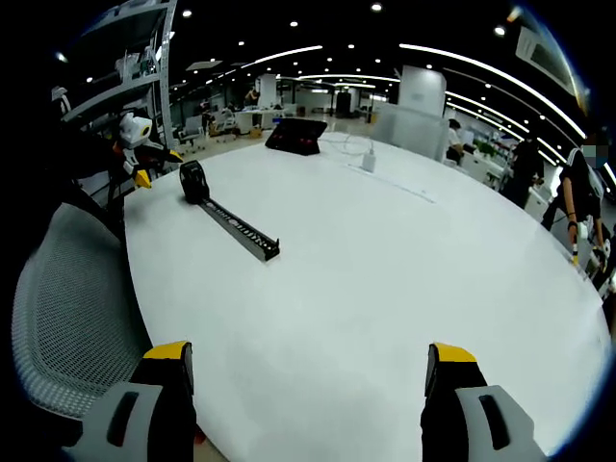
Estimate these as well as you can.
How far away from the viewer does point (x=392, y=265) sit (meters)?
I'd say 0.255 m.
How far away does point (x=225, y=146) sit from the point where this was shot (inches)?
Around 133.1 in.
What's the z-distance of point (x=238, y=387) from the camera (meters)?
Depth: 0.140 m.
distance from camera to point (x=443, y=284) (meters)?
Roughly 0.229 m from the viewpoint.
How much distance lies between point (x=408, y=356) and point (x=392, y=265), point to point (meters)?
roughly 0.125 m
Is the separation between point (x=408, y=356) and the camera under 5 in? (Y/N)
N
